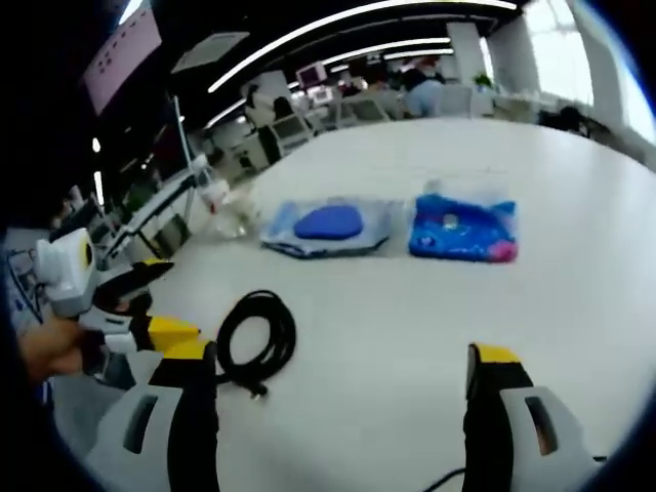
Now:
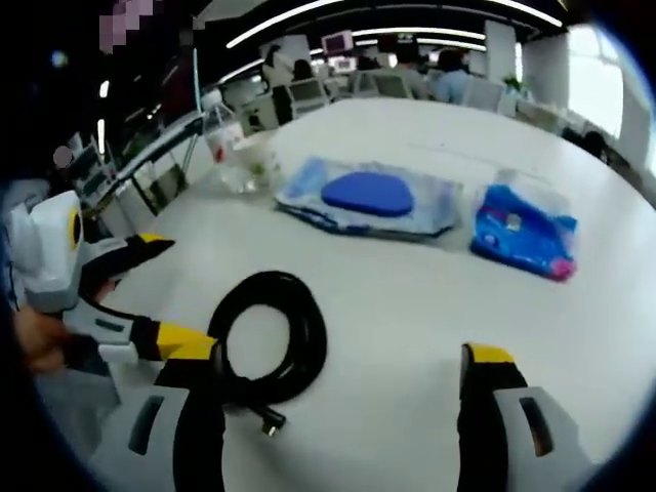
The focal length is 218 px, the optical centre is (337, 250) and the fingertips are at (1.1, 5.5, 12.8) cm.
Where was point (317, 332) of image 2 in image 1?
[289, 328]
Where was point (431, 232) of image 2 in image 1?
[371, 245]
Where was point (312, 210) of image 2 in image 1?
[285, 244]
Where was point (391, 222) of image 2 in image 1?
[343, 243]
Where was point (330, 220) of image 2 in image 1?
[299, 250]
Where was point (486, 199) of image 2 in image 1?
[418, 208]
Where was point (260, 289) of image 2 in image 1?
[250, 306]
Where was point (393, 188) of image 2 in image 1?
[347, 215]
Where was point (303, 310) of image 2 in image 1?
[280, 315]
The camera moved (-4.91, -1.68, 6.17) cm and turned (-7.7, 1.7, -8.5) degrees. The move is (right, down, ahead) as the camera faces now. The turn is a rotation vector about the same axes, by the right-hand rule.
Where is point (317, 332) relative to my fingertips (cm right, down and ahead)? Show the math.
Same point in image 1: (289, 328)
Lens distortion: too large to triangulate
Depth by eye ~ 14.4 cm
Right of the camera ~ -1.4 cm
Down from the camera ~ 5.7 cm
Offset = (right, down, depth) - fingertips = (-1.4, 5.7, 14.4) - (1.1, 5.5, 12.8) = (-2.5, 0.2, 1.6) cm
Is that point where the fingertips would close? no
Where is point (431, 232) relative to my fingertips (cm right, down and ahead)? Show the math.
Same point in image 1: (371, 245)
Lens distortion: too large to triangulate
Depth by eye ~ 18.4 cm
Right of the camera ~ 8.4 cm
Down from the camera ~ -1.6 cm
Offset = (right, down, depth) - fingertips = (8.4, -1.6, 18.4) - (1.1, 5.5, 12.8) = (7.3, -7.1, 5.6) cm
Is that point where the fingertips would close? no
